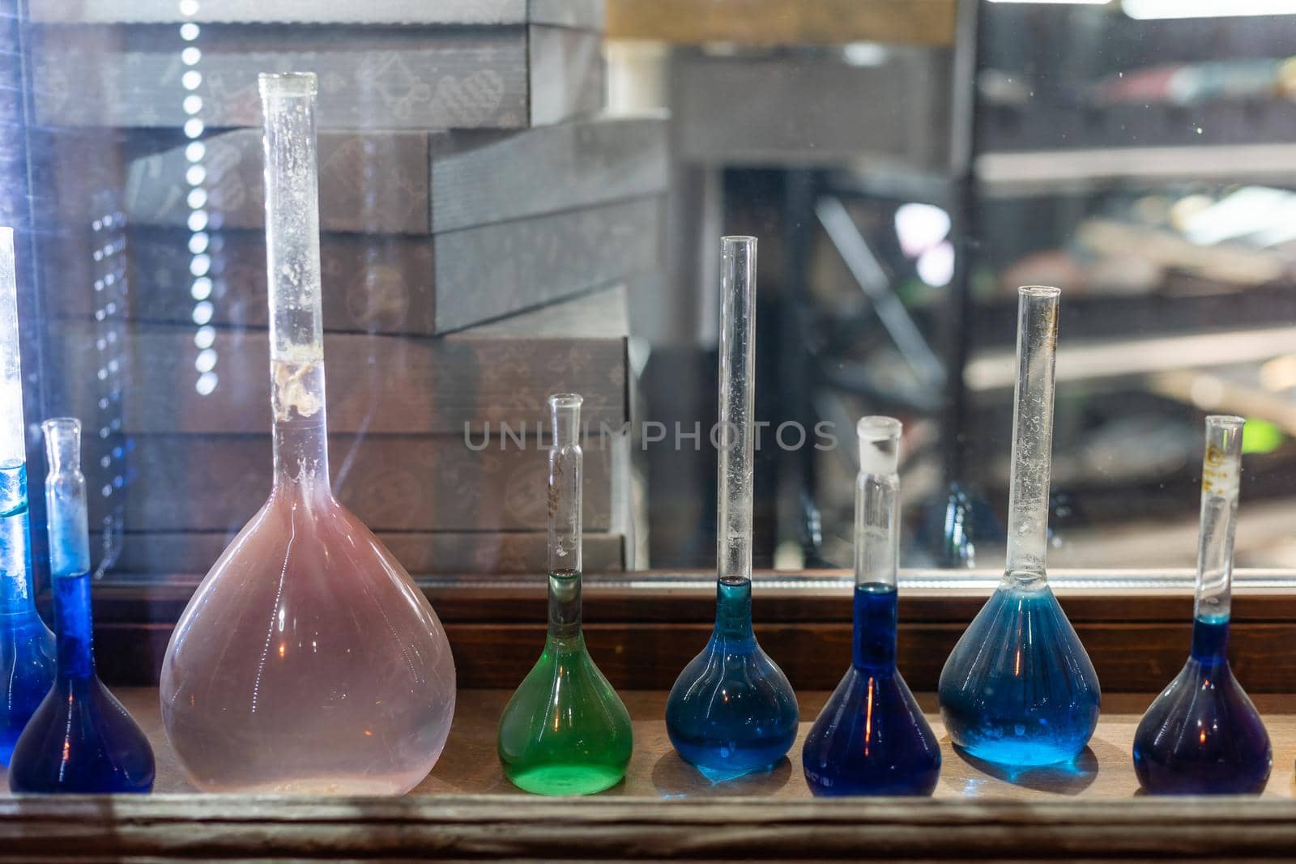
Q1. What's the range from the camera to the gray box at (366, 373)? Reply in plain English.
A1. The gray box at (366, 373) sits 101.9cm from the camera.

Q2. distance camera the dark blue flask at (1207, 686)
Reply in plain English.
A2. The camera depth at the dark blue flask at (1207, 686) is 88.0cm.

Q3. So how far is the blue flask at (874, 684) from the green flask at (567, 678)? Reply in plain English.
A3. The straight-line distance between the blue flask at (874, 684) and the green flask at (567, 678) is 13.9cm.

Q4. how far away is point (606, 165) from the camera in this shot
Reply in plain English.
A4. From the lens, point (606, 165) is about 107.6cm away.

